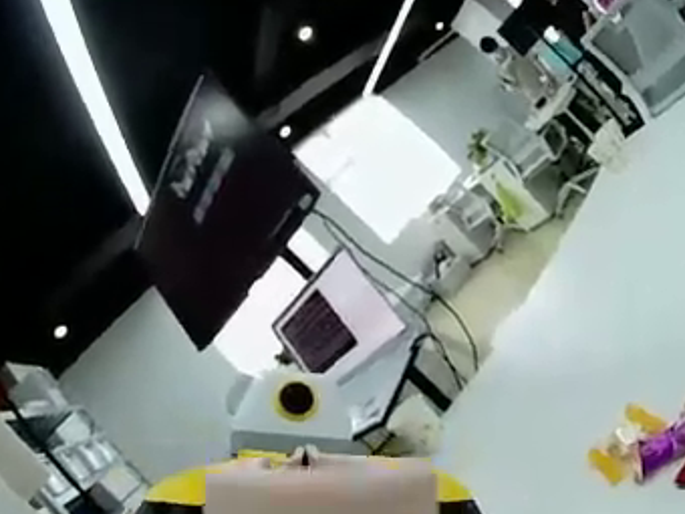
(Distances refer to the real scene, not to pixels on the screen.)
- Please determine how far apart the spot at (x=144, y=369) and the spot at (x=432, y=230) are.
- about 12.5 ft
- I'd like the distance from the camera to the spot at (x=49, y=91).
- about 6.7 ft
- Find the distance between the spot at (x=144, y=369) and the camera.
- about 13.4 ft
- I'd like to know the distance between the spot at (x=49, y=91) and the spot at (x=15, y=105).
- about 0.8 ft
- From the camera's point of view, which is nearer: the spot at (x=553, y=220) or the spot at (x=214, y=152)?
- the spot at (x=214, y=152)
